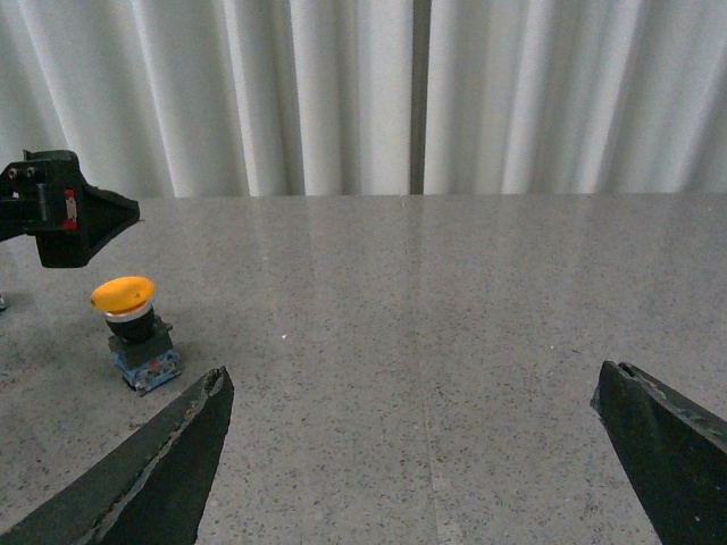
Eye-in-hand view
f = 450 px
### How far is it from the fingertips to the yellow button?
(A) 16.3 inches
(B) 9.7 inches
(B)

